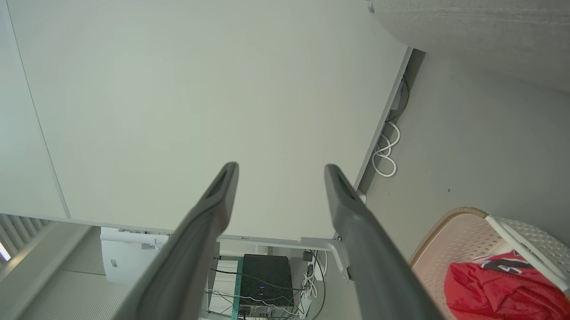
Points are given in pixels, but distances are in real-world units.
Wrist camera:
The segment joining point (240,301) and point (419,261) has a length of 162.4 cm.
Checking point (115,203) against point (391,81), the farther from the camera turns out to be point (115,203).
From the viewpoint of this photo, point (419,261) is 43.2 cm away.
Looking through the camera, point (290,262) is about 218.1 cm away.
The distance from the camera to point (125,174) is 78.5 cm.
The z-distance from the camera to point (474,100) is 49.6 cm.
